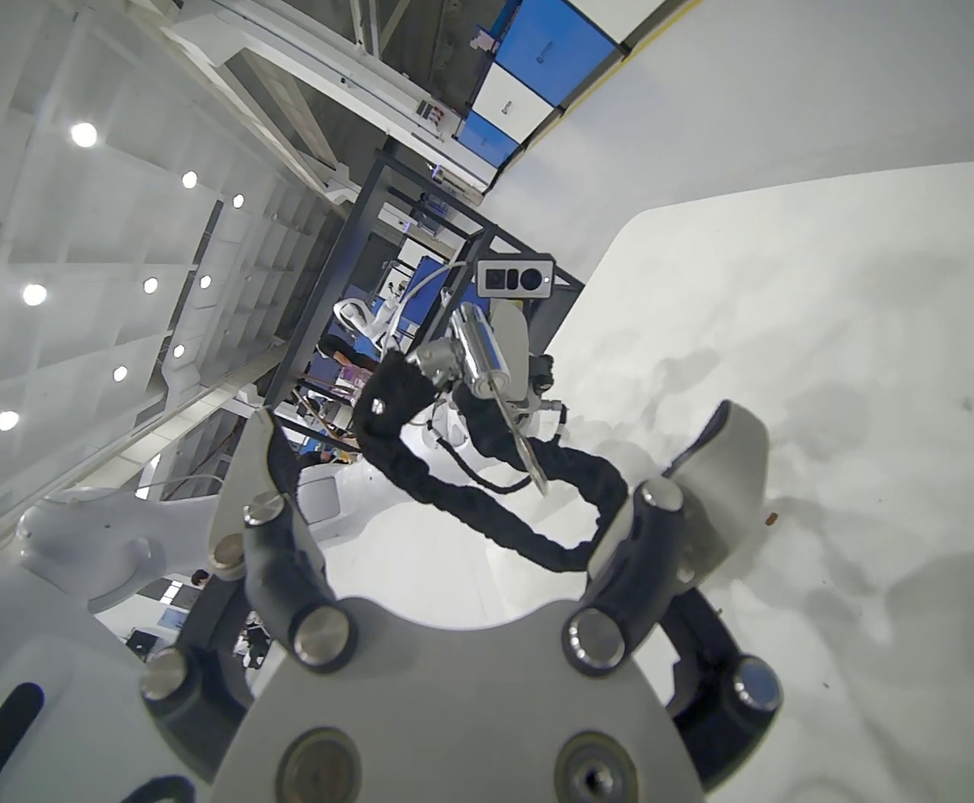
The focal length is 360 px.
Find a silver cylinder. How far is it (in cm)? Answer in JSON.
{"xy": [485, 366], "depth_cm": 15.5}
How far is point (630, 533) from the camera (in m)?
0.072
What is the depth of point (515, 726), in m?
0.047
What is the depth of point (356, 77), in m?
3.959
